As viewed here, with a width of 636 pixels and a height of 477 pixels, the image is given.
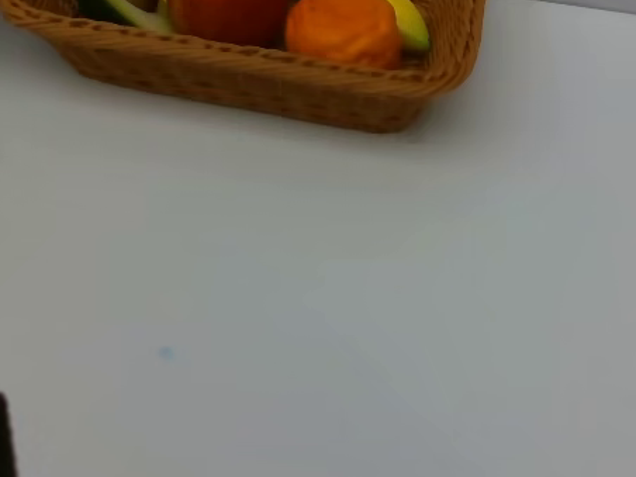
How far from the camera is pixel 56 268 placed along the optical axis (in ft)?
1.552

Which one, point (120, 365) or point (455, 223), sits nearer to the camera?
point (120, 365)

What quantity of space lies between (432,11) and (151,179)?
9.54 inches

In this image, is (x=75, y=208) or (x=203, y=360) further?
(x=75, y=208)

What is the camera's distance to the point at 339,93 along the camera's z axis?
0.517 meters

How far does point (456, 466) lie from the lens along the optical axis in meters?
0.407

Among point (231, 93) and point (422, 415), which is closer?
point (422, 415)

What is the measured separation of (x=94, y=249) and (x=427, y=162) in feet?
0.700

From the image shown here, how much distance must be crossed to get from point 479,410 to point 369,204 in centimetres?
14.7

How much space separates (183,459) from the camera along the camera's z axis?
15.85 inches

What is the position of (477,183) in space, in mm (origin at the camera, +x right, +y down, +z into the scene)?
(101, -35, 534)

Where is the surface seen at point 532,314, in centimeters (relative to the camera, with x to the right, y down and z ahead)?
(11.8, 4.2, 46.8)

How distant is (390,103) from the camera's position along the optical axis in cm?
52.0

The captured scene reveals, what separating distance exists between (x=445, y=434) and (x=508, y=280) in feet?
0.352

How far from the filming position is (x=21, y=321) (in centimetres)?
44.9

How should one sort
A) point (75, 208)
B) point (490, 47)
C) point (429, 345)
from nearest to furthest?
point (429, 345) < point (75, 208) < point (490, 47)

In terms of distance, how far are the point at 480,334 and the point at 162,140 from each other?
23.7cm

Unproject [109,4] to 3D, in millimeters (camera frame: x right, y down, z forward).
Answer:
(-133, -149, 542)

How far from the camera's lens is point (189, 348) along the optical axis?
1.453ft

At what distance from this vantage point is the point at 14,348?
438 millimetres

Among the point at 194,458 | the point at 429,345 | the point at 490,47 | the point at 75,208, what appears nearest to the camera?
the point at 194,458

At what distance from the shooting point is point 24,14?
510 mm

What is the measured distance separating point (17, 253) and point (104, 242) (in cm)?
4.7
